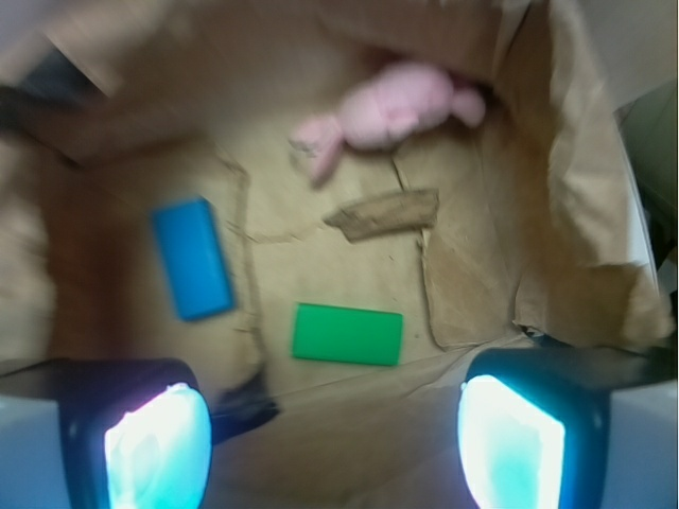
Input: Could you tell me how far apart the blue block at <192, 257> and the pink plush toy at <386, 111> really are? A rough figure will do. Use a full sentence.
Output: Measured in 3D, the distance from the blue block at <192, 257> to the pink plush toy at <386, 111> is 13 cm.
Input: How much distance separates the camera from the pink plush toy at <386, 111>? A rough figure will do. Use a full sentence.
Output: The depth of the pink plush toy at <386, 111> is 18 cm.
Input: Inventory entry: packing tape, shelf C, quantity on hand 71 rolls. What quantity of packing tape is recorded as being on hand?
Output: 71 rolls
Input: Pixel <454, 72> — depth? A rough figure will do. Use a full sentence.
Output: Along the camera's viewing axis, pixel <454, 72> is 17 cm out.
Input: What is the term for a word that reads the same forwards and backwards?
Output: A palindrome
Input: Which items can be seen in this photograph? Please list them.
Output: A blue block, a green block, a pink plush toy and a torn brown scrap are visible inside a brown paper or cardboard container, along with two gripper fingers.
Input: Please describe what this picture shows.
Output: The picture shows a view from above, past two brightly lit gripper fingers, into a crumpled brown container holding a few small, colourful objects.
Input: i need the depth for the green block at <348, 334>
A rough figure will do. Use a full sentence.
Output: Relative to the camera, the green block at <348, 334> sits at a depth of 20 cm.
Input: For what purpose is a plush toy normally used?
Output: A plush toy is normally used for play and for comfort, particularly by children.
